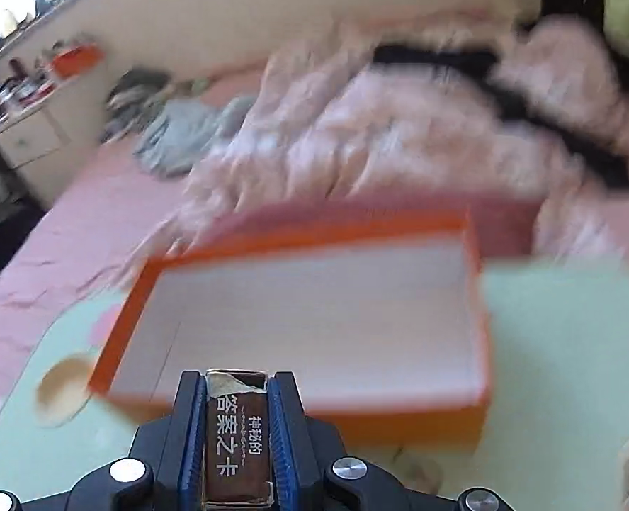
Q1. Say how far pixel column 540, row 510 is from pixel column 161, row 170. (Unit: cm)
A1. 109.8 centimetres

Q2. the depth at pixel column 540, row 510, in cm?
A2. 18.4 centimetres

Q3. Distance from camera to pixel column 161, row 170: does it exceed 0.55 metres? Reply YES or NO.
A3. YES

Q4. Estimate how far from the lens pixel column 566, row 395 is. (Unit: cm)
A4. 22.7 centimetres

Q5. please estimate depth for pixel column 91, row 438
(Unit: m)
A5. 0.288 metres

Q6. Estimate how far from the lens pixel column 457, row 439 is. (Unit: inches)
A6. 8.4 inches

